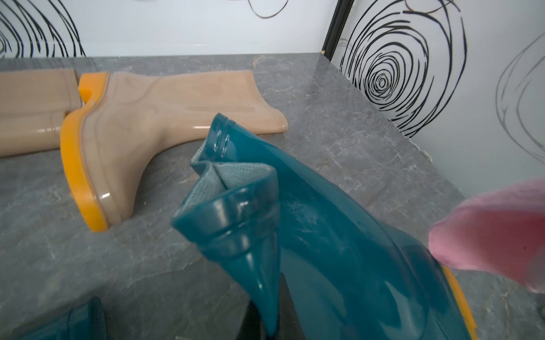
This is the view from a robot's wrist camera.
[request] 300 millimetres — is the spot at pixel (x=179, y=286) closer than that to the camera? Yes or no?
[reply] Yes.
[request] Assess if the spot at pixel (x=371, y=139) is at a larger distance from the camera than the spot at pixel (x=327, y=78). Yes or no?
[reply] No.
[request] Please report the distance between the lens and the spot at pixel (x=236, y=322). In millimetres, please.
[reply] The spot at pixel (x=236, y=322) has a depth from the camera of 182 millimetres.
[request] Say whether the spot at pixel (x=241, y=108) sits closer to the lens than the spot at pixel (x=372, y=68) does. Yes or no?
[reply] Yes.
